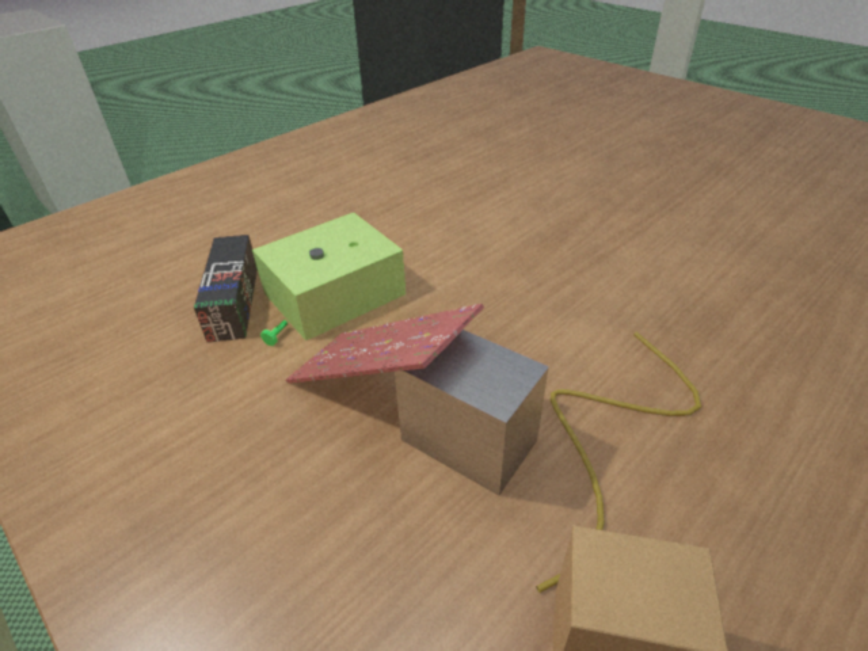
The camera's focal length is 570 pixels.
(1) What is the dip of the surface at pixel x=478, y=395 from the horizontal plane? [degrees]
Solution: 0
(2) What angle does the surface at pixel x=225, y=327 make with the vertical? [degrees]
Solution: 0
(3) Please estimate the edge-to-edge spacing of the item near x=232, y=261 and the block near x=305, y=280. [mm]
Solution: 13
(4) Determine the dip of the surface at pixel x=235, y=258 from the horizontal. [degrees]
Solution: 1
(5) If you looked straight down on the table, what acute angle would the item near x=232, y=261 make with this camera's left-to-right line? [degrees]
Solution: 82
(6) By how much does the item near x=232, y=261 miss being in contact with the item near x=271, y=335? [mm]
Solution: 21
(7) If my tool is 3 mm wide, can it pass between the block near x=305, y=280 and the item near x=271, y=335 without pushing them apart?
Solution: Yes
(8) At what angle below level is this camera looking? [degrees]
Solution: 41
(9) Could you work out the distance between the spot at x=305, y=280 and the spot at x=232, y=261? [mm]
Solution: 114
